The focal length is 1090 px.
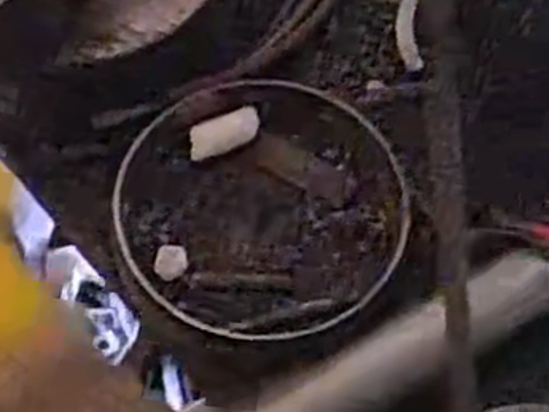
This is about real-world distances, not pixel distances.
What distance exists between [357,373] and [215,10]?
0.497 ft

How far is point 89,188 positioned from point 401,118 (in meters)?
0.10

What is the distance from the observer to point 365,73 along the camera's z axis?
0.37 m

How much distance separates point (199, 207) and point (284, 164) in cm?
3.1

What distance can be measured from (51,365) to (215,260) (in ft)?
0.45

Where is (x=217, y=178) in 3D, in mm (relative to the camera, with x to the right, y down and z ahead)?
(-19, -9, 355)

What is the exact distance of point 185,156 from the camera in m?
0.36

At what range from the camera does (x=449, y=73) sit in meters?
0.36

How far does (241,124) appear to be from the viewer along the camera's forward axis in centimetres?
35.7

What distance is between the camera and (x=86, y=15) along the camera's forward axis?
1.068 ft

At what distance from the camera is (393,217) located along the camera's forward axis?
1.148ft

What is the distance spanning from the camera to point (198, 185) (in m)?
0.35

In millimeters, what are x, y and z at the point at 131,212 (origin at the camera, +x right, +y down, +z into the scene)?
(-46, 2, 346)

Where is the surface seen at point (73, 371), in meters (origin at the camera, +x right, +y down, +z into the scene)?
(-0.039, 0.032, 0.212)

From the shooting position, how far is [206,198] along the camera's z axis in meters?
0.35

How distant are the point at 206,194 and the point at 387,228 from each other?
5.9cm

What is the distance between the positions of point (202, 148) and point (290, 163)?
2.9 cm

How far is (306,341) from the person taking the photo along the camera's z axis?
31.5cm
